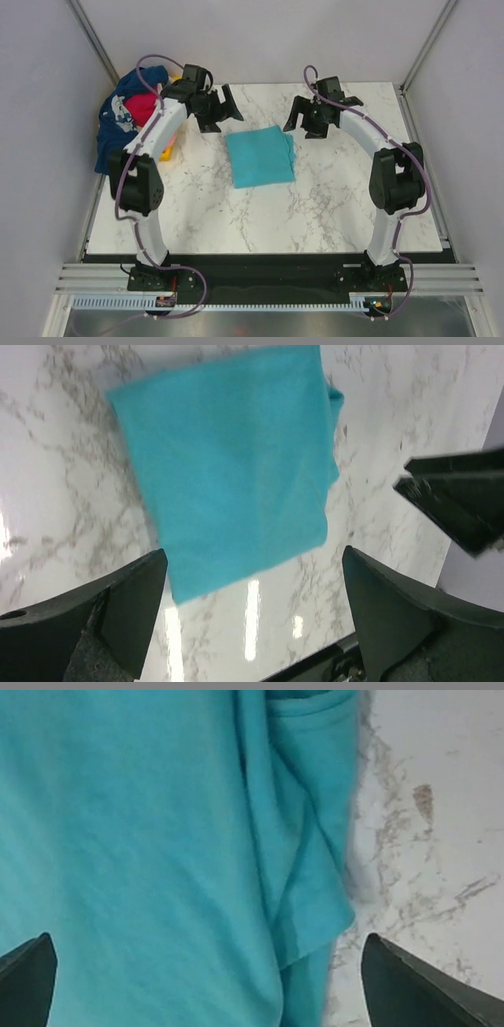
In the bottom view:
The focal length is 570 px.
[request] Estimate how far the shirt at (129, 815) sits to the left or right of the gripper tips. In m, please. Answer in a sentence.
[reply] The left/right gap between the gripper fingers and the shirt at (129, 815) measures 0.035 m to the left.
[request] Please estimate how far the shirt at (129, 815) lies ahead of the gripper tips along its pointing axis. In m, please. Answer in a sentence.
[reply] Looking down the gripper's axis, the fingertips are behind the shirt at (129, 815) by 0.103 m.
